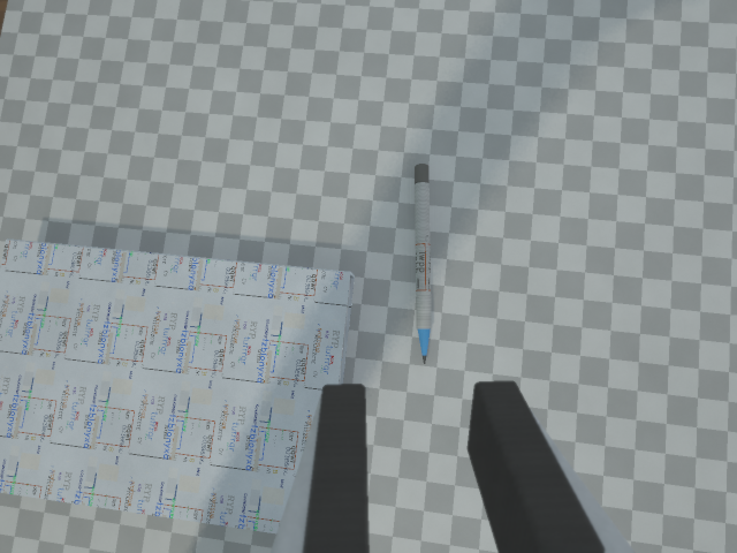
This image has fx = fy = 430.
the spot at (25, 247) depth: 307 millimetres
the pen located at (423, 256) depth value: 301 millimetres
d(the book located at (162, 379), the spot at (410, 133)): 247 millimetres
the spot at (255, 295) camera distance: 291 millimetres
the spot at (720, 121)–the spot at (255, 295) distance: 350 millimetres
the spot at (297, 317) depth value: 287 millimetres
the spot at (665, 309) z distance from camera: 295 millimetres
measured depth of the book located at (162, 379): 289 millimetres
